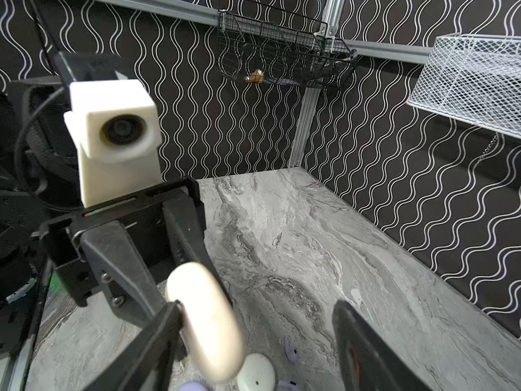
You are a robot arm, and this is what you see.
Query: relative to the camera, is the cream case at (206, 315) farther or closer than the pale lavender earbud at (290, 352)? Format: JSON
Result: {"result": "closer"}
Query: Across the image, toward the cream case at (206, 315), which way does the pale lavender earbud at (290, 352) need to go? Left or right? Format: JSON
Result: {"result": "left"}
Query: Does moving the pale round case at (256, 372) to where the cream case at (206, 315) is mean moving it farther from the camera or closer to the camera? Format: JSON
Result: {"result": "closer"}
